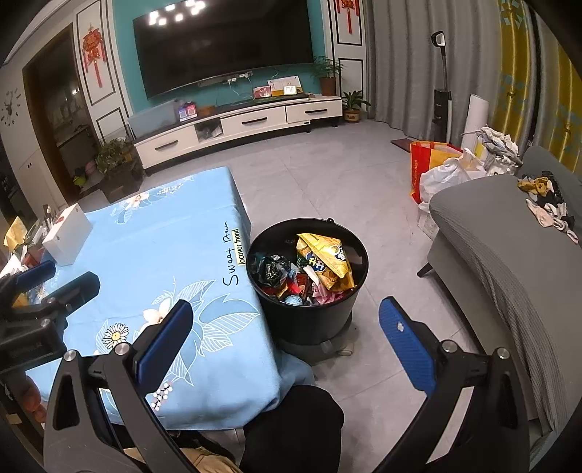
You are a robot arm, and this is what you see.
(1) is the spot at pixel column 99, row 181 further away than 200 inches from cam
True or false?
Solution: False
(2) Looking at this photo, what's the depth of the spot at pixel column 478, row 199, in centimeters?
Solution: ~54.4 centimeters
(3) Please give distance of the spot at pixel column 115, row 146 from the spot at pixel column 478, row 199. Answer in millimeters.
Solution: ~2787 millimeters
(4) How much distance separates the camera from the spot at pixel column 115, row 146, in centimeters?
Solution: ~166.0 centimeters
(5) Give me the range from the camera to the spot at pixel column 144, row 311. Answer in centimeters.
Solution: ~35.7 centimeters
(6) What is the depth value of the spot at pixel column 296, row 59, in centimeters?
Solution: ~178.2 centimeters
